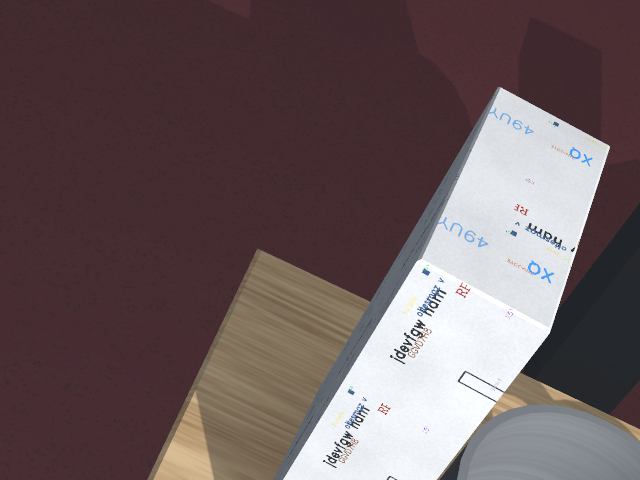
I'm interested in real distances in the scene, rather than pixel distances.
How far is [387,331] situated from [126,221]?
1.485 m

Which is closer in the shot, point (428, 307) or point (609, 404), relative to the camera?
point (428, 307)

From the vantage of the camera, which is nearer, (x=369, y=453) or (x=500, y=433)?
(x=369, y=453)

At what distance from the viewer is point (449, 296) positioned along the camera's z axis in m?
0.339

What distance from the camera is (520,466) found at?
0.439m

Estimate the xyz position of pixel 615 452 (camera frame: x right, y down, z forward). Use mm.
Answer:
(97, 69, 424)

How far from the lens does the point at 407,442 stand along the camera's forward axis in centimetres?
38.0

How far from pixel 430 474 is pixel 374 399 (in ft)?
0.103

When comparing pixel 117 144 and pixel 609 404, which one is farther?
pixel 117 144

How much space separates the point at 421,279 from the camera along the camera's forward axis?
338 mm

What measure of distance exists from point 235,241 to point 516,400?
1326 millimetres

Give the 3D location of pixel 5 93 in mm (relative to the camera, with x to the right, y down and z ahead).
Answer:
(-459, -214, 1893)

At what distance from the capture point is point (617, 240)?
171.0cm

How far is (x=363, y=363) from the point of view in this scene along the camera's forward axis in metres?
0.366

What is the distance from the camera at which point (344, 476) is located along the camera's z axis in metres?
0.399

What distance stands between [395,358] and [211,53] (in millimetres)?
1796

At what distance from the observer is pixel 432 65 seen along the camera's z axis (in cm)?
230.0

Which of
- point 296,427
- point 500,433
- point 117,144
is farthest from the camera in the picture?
point 117,144

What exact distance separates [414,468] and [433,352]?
0.050 m

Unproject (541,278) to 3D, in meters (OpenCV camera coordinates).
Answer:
(0.059, 0.010, 0.346)

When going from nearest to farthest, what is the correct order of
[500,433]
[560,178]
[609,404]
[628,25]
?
[560,178]
[500,433]
[609,404]
[628,25]

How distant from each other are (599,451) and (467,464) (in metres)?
0.060

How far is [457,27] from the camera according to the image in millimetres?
2405
